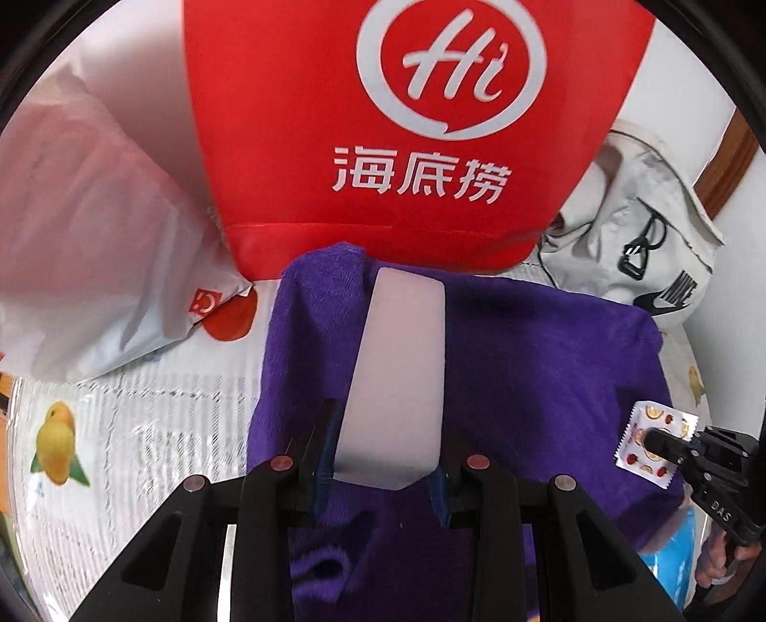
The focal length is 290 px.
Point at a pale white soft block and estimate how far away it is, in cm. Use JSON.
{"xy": [398, 373], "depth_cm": 9.0}
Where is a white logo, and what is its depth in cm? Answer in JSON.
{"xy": [407, 120], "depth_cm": 10.4}
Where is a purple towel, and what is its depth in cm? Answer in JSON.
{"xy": [527, 364], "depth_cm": 19.2}
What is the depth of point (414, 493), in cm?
14.0
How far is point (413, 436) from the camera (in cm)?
7.9
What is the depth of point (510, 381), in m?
0.184
